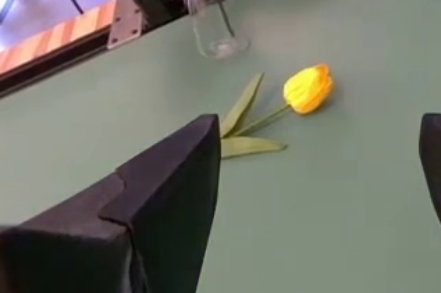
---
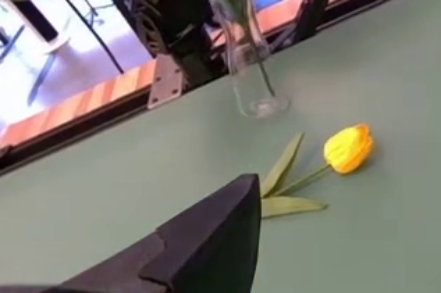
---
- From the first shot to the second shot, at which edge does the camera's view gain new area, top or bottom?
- top
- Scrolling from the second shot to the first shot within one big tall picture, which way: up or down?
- down
